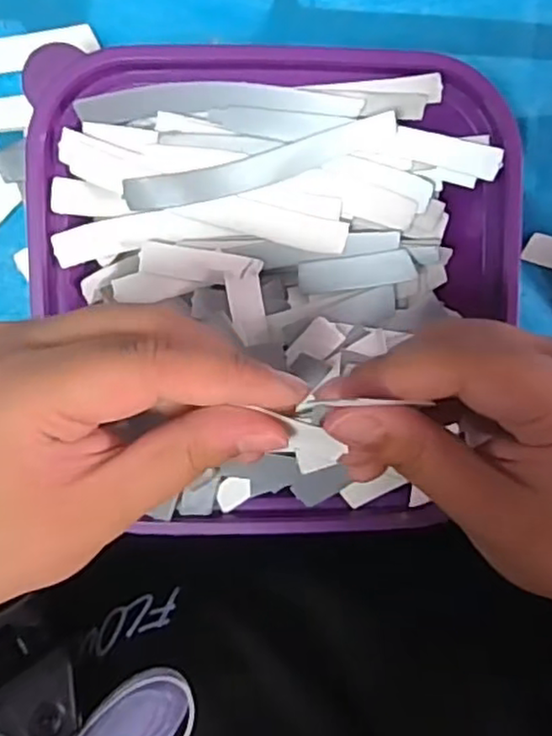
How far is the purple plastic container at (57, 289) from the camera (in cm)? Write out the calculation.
Edge pixels: (30, 289), (520, 289)
True size ~ 20.0 cm
Size in the image = 520 - 30 = 490 px
Focal length ~ 670 px
Depth = focal length * true size / size in the image = 670 * 20.0 / 490 = 27.3 cm
